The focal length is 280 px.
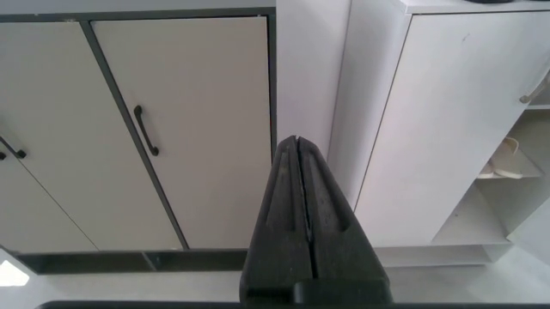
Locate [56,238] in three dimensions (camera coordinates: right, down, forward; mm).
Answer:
(-587, 217, 750)

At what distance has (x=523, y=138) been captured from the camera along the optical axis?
2.541 ft

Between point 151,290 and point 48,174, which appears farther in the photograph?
point 151,290

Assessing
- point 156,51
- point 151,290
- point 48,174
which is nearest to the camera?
point 156,51

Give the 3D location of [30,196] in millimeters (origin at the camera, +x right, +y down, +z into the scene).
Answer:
(-555, 89, 634)

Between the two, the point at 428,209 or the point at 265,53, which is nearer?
the point at 265,53

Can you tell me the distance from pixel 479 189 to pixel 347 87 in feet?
2.098

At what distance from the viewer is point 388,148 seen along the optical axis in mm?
571

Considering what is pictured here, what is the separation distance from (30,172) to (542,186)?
3.980ft

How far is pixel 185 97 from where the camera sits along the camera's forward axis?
482 millimetres

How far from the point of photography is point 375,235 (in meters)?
0.789

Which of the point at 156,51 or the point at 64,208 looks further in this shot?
the point at 64,208

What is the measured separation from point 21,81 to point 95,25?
0.573 ft

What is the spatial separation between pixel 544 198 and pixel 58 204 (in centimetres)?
120.3

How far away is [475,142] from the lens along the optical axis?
22.23 inches

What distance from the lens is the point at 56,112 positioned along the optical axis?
1.608 feet

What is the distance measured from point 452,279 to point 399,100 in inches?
28.71

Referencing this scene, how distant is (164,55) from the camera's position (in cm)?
43.2

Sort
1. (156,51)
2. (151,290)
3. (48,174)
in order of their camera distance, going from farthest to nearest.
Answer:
(151,290)
(48,174)
(156,51)

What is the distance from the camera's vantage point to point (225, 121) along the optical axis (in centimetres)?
51.9

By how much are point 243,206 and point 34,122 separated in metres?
0.443

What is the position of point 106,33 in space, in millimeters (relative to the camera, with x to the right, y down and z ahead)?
(-245, -182, 407)

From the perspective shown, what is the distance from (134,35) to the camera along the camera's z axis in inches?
16.16
